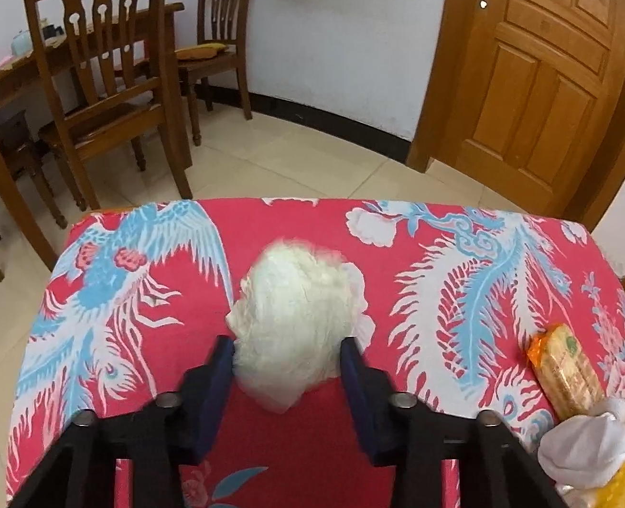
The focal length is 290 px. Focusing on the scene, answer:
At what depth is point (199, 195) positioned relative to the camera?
42.54 inches

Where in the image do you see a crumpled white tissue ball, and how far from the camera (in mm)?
(296, 318), 104 mm

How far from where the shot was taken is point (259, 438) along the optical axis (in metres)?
0.109

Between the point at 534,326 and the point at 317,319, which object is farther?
the point at 534,326

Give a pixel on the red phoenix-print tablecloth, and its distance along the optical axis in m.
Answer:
(296, 466), 0.102 m

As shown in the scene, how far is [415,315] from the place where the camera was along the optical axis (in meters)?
0.161

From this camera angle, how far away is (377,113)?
4.168ft

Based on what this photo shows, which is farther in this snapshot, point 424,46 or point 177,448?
point 424,46

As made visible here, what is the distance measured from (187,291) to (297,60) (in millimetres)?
1509

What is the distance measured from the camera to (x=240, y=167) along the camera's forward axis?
122.5cm

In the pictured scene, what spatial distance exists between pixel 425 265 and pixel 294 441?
0.443ft

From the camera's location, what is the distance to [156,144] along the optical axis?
134.4 centimetres

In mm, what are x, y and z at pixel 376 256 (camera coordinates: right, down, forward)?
(41, 1, 187)

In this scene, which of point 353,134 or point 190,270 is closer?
point 190,270

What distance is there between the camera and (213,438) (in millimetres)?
72

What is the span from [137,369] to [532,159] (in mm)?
1615

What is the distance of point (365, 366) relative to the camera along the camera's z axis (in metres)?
0.095

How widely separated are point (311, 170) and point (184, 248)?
113.0cm

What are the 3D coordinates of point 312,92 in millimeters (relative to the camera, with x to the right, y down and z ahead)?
(14, -837, 1368)
